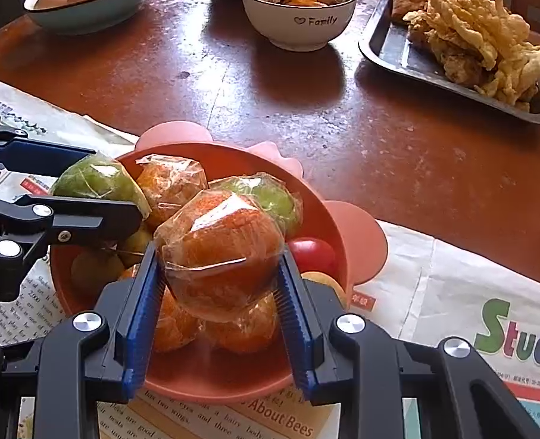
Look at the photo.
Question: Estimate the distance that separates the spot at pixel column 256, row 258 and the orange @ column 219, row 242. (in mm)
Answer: roughly 12 millimeters

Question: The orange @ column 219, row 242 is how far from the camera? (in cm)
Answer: 10.0 centimeters or so.

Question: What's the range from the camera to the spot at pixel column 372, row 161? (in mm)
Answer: Its depth is about 242 millimeters.

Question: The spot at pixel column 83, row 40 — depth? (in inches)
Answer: Maybe 13.7 inches.

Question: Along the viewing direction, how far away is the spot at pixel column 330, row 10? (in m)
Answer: That's 0.267 meters.

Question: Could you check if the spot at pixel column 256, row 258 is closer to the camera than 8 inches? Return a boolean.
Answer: True

